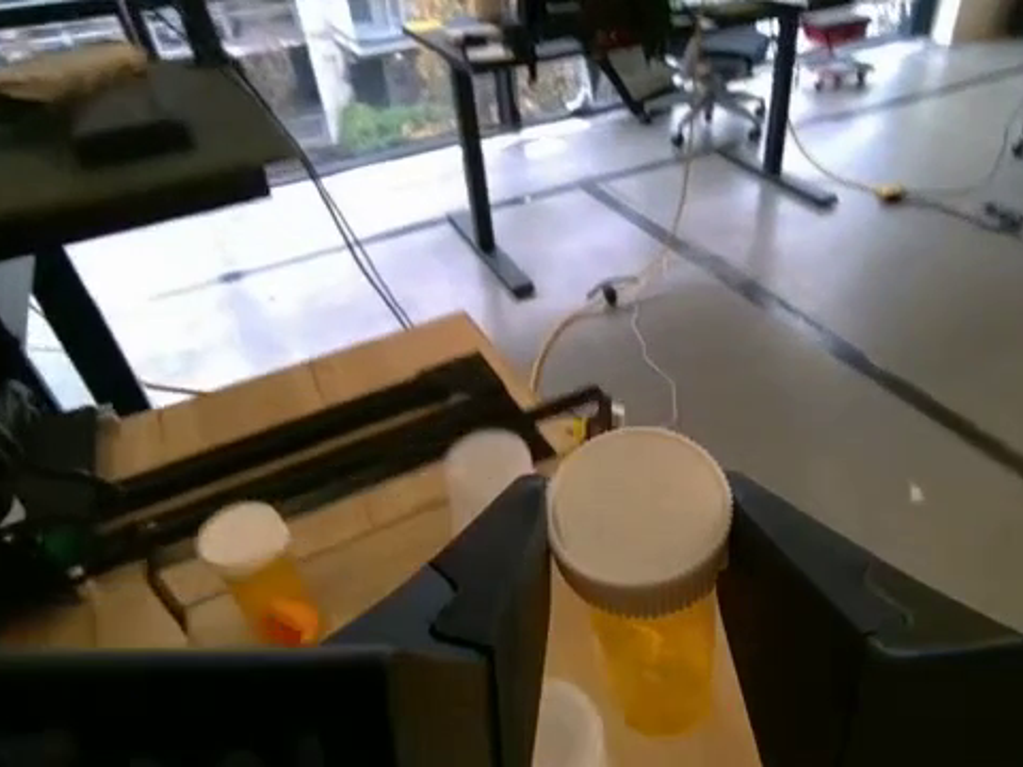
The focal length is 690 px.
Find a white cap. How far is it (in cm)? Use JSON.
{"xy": [638, 491], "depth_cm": 9.3}
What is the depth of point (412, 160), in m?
3.46
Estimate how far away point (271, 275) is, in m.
2.63
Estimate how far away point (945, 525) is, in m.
1.54
